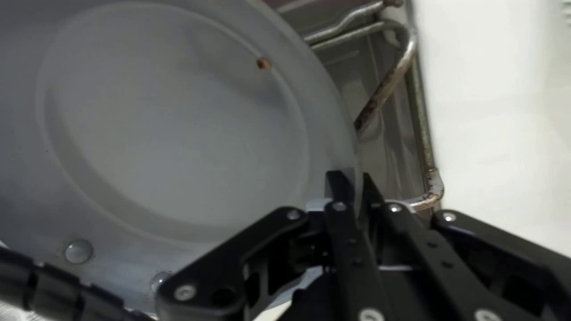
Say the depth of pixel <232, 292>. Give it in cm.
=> 8.6 cm
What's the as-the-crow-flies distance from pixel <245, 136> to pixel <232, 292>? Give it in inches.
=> 4.2 in
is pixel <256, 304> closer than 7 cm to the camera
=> no
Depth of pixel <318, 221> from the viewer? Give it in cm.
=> 12.6 cm
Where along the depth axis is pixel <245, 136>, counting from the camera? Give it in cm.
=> 18.0 cm
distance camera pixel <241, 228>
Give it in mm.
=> 218 mm
